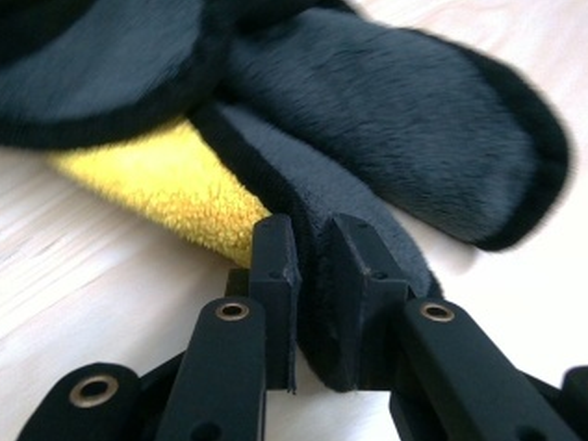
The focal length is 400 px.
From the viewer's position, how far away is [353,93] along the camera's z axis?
0.403 ft

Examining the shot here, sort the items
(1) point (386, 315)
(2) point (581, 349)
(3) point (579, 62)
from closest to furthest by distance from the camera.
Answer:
(1) point (386, 315) < (2) point (581, 349) < (3) point (579, 62)

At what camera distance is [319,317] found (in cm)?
9.3

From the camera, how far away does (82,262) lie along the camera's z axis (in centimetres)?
12.5

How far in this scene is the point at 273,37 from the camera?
0.135 metres

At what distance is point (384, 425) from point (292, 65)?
4.46 inches

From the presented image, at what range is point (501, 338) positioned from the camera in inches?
5.30

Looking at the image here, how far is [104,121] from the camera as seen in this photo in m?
0.105

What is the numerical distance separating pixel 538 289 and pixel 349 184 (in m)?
0.084

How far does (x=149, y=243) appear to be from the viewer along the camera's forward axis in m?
0.132

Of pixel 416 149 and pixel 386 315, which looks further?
pixel 416 149

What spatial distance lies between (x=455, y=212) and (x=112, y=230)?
109mm

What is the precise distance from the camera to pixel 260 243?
86 millimetres

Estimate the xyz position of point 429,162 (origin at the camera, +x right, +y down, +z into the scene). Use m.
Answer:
(0.038, -0.017, 0.116)

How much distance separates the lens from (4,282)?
0.119 m

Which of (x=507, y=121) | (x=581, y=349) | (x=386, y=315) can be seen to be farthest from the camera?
(x=581, y=349)

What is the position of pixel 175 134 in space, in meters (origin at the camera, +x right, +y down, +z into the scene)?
(-0.035, -0.025, 0.117)

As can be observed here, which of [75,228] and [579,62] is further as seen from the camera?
[579,62]

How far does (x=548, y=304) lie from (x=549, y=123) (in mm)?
66

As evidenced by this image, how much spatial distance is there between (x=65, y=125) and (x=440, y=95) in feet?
0.343

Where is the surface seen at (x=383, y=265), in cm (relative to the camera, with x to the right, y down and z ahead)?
(1.7, 0.9, 7.8)

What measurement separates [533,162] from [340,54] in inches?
2.52

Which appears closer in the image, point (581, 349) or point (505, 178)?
point (505, 178)
